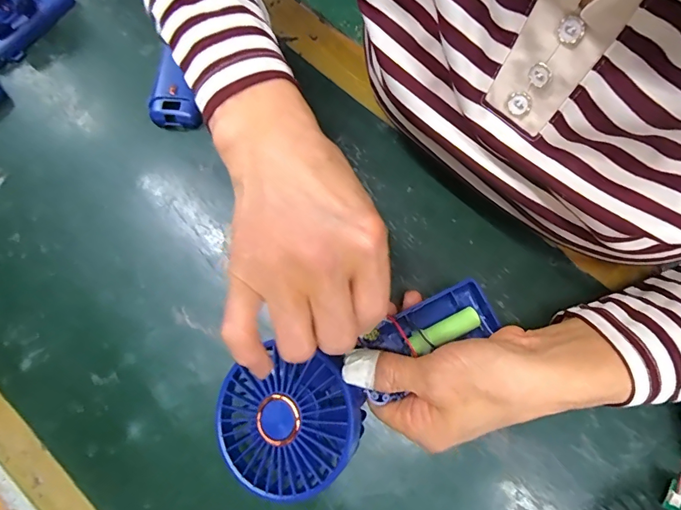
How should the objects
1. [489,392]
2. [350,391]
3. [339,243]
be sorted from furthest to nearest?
[350,391] > [489,392] > [339,243]

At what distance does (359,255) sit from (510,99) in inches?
4.78

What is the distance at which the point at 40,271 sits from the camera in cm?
33.6

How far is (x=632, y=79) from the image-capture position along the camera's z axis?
168 millimetres

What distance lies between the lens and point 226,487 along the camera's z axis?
29.3 centimetres

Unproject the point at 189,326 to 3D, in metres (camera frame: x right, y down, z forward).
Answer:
(-0.108, 0.051, 0.320)

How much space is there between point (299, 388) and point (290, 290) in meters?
0.087

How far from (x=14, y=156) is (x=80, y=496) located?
263 mm

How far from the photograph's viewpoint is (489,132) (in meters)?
0.227

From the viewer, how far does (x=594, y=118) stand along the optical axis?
186mm

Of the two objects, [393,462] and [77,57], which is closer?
[393,462]

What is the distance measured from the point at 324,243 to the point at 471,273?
16.9 centimetres

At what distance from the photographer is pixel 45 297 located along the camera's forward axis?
331 millimetres

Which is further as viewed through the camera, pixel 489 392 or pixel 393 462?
pixel 393 462

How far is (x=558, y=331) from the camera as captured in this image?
232 millimetres

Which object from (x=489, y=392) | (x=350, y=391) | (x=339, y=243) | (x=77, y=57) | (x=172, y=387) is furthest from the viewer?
(x=77, y=57)

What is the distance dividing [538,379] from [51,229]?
357mm

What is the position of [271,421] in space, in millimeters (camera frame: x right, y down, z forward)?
(-37, 93, 248)

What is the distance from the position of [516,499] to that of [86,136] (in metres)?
0.426

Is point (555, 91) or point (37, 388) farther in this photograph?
point (37, 388)

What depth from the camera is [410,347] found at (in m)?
0.259

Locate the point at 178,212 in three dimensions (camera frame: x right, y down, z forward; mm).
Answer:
(-125, -34, 339)

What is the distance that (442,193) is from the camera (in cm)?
32.5
